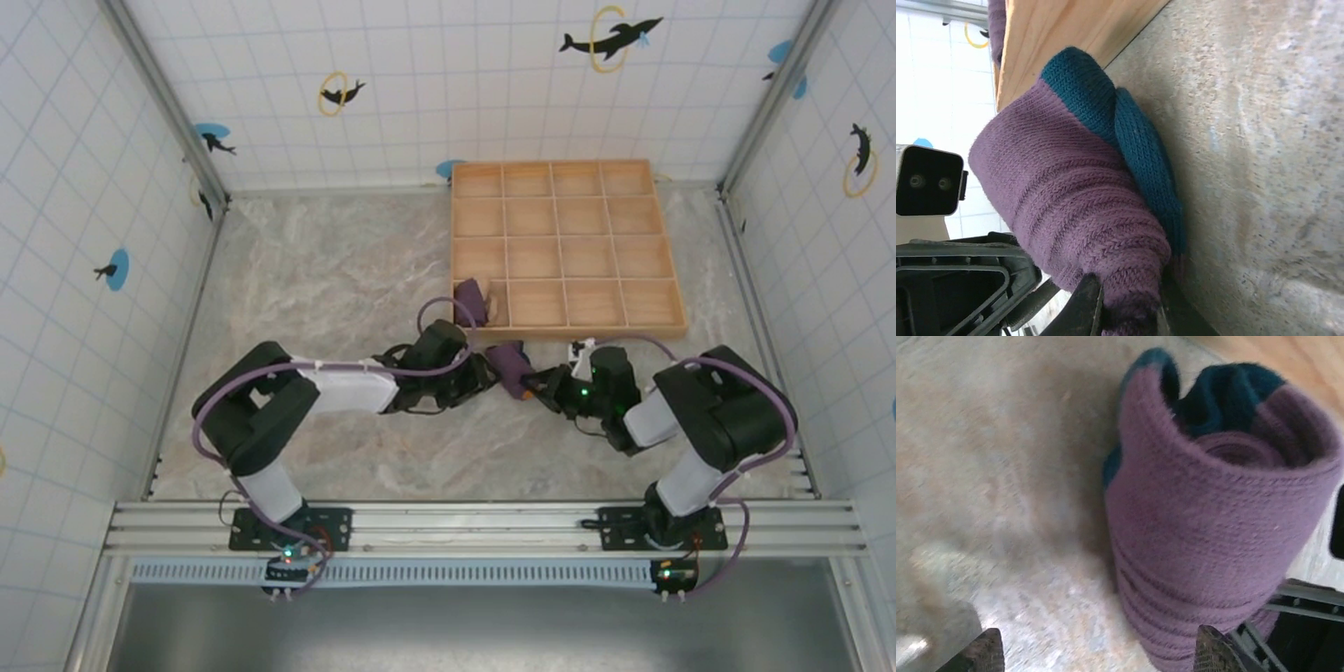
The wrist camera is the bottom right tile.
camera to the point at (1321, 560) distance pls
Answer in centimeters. 33.2
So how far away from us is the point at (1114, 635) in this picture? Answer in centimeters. 13.5
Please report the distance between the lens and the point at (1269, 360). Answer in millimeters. 152
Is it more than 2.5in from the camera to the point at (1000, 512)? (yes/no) yes
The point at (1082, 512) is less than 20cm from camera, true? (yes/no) yes
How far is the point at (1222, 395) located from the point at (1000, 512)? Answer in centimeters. 7.5
